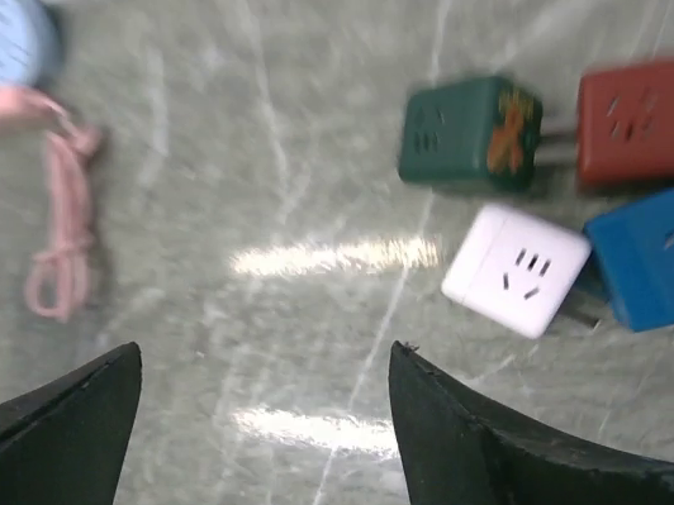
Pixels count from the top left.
Taken left-right from the claw, the blue cube socket at [631, 238] is located 17.0 cm to the right.
The forward distance from the fingertips along the gripper's pointing direction to the white cube outlet is 9.8 cm.
Horizontally, the red block is offset from the gripper to the right.
The remaining forward travel before the fingers are even with the red block is 13.9 cm.
